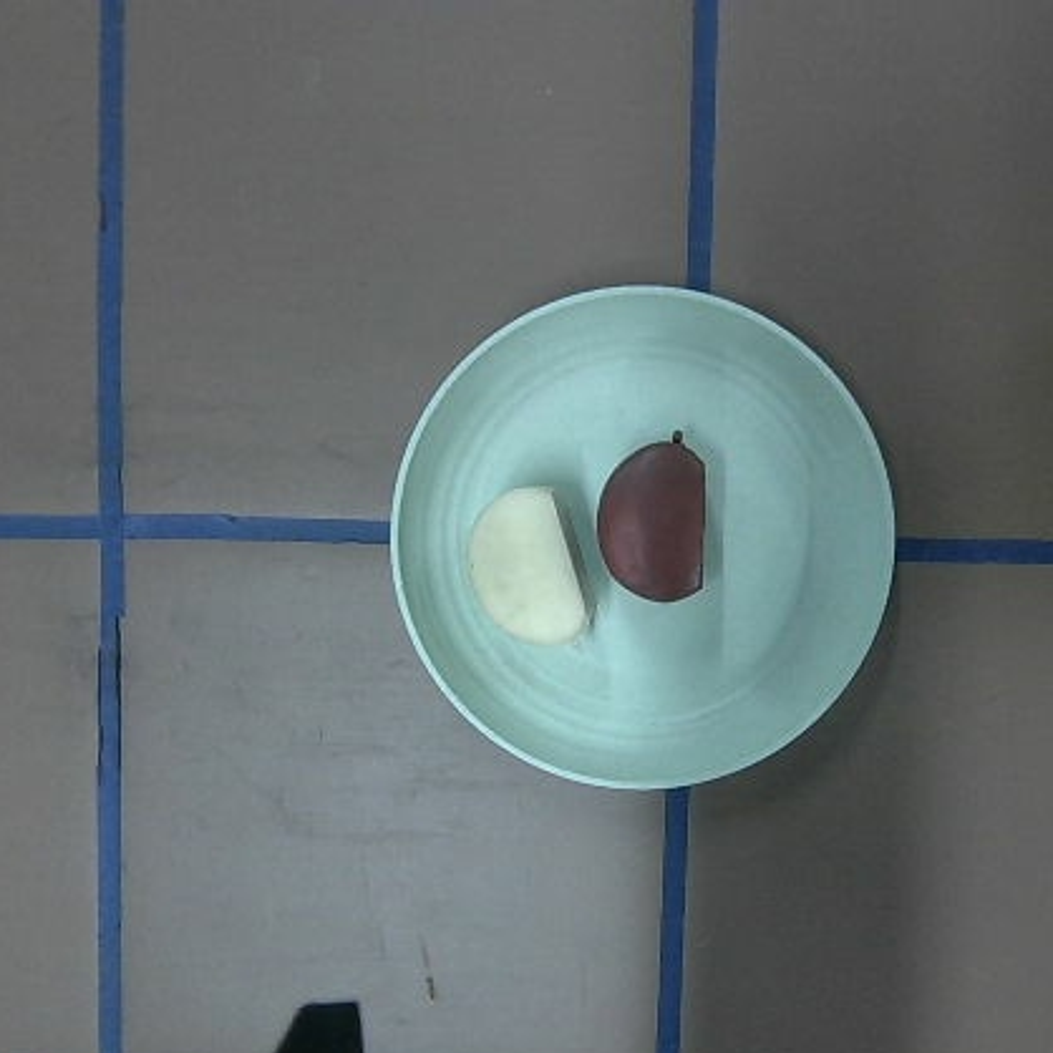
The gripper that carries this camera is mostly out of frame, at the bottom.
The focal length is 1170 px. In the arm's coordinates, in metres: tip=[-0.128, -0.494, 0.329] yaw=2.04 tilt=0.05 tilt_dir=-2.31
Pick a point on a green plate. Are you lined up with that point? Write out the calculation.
Green plate: pixel (673, 694)
Where the gripper would land: (664, 695)
Gap right in the picture ≈ 0.004 m
Gap up in the picture ≈ 0.001 m
Picture right, in the arm's axes = (cos(yaw), sin(yaw)) = (cos(2.04), sin(2.04)) = (-0.452, 0.892)
Picture up, in the arm's axes = (-sin(yaw), cos(yaw)) = (-0.892, -0.452)
Move = gap right × picture right + gap up × picture up = 0.004 × (-0.452, 0.892) + 0.001 × (-0.892, -0.452) = (-0.003, 0.003) m
New position = tip + move = (-0.128, -0.494) + (-0.003, 0.003) = (-0.131, -0.491) m
Distance to move = √((-0.003)² + 0.003²) = 0.004 m
Lined up (within 0.02 m)? 0.004 < 0.02, so yes
